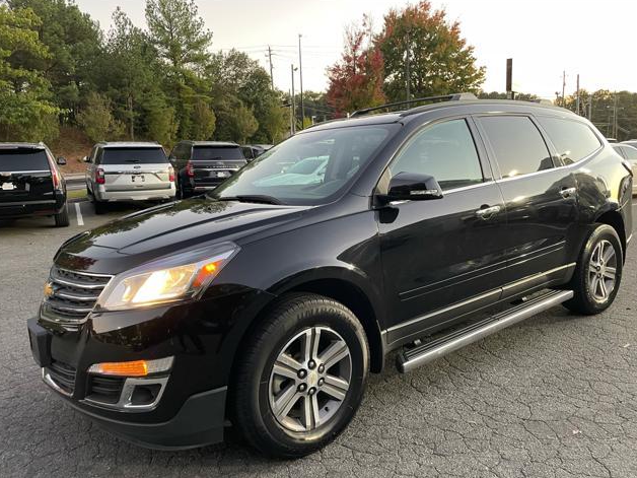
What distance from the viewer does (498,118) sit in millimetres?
3709

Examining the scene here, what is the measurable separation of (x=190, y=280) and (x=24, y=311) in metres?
3.57

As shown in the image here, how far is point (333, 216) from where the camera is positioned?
265 centimetres

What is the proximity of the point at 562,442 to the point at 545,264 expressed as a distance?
1583 millimetres

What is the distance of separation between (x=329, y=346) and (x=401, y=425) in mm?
670

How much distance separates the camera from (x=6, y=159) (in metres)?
9.14

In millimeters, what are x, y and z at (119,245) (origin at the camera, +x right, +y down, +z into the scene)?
(-1008, 31, 2508)

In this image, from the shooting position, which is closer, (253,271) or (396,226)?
(253,271)

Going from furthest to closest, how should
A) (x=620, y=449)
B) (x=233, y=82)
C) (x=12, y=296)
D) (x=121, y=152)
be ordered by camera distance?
1. (x=233, y=82)
2. (x=121, y=152)
3. (x=12, y=296)
4. (x=620, y=449)

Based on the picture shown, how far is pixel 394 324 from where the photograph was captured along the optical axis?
286 centimetres

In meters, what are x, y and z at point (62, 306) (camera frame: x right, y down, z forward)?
(-1.23, 0.33, 2.39)

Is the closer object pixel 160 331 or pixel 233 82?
pixel 160 331

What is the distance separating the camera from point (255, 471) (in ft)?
7.89

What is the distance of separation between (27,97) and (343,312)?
88.6 ft

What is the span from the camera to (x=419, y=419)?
2836mm

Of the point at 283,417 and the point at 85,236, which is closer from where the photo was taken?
the point at 283,417

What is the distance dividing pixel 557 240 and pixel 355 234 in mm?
2064

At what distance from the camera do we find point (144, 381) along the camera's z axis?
2.13m

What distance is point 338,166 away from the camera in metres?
3.19

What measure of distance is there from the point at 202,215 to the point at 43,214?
811cm

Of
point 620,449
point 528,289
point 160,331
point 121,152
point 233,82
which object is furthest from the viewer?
point 233,82

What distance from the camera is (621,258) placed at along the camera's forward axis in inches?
180

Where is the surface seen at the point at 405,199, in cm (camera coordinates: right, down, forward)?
(48, -22, 276)
